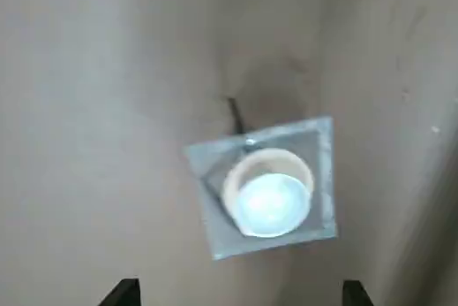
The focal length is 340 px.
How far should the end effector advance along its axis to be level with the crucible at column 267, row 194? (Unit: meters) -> 0.155 meters
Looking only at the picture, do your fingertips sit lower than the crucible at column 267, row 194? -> yes
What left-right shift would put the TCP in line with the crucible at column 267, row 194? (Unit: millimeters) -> right by 11 millimeters
